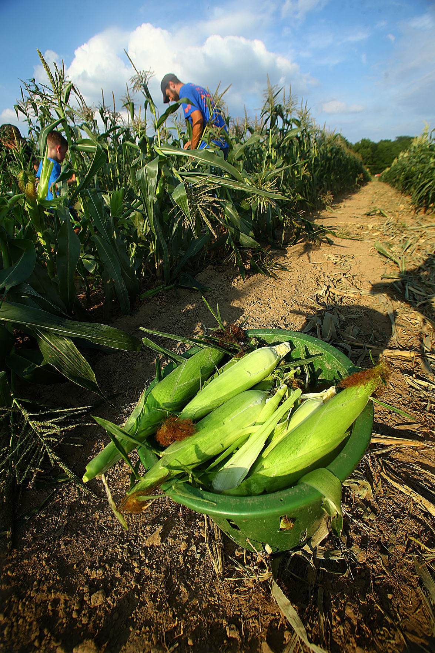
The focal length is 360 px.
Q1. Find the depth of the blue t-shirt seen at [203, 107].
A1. 3038 mm

